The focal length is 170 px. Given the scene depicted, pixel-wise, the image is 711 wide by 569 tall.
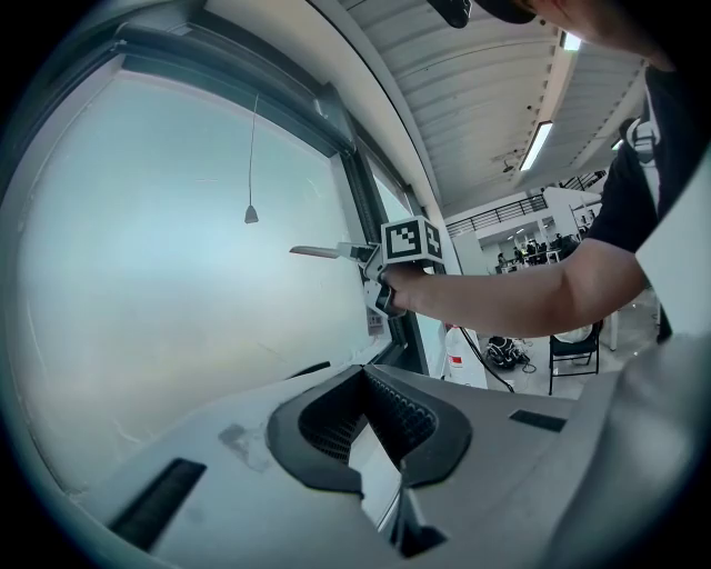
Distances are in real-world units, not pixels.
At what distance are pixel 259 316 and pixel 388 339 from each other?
40.9cm

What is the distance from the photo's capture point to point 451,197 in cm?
305.4

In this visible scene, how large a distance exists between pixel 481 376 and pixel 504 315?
1448 millimetres

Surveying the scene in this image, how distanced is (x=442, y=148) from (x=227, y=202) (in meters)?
2.579

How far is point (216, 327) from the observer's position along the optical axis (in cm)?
20.0

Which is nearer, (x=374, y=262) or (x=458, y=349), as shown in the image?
(x=374, y=262)

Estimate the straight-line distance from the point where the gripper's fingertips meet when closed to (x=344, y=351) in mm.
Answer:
335

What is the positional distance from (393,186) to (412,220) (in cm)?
202.4

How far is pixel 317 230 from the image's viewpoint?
1.476 feet

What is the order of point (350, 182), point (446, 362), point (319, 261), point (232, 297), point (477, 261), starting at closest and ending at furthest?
1. point (232, 297)
2. point (319, 261)
3. point (350, 182)
4. point (446, 362)
5. point (477, 261)

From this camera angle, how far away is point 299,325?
1.076ft

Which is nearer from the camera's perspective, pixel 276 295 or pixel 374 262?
pixel 374 262

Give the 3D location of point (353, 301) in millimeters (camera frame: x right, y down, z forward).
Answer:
(-16, 59, 507)

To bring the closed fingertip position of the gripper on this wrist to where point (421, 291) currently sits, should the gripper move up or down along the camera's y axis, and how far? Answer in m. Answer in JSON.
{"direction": "up", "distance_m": 0.039}

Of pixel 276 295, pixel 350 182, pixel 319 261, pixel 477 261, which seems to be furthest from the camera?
pixel 477 261

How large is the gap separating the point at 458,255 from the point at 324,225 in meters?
2.919

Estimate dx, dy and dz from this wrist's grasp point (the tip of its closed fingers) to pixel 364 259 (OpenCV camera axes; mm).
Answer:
(2, -93, 177)

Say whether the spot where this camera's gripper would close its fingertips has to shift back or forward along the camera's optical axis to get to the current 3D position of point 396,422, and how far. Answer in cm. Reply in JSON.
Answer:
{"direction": "back", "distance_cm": 3.8}

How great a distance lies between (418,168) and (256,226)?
219.2 centimetres

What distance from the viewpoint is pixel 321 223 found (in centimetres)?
47.5

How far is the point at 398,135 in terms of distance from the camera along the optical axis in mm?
1249

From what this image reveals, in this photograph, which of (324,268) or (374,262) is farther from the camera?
(324,268)

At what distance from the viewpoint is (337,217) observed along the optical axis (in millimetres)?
555

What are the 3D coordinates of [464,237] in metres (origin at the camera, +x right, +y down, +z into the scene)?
(1.851, -0.793, 2.607)

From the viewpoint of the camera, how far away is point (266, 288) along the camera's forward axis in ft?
0.947

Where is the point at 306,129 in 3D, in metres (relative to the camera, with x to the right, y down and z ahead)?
(-0.166, -0.481, 0.406)

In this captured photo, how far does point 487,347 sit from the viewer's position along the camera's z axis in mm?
1829
